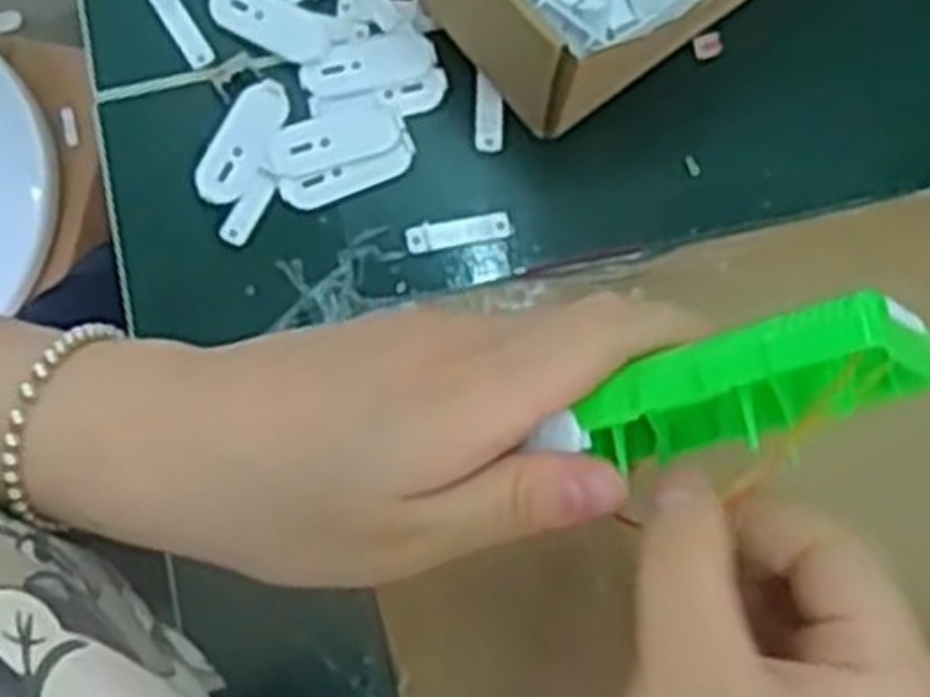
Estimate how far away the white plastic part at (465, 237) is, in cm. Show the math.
Edges: (404, 243), (512, 224)
Actual size ≈ 4.0 cm
Size in the image = √((512 − 404)² + (243 − 224)²) = 110 px
Focal length ≈ 1330 px
Depth = focal length × actual size ÷ size in the image = 1330 × 4.0 ÷ 110 = 48.4 cm
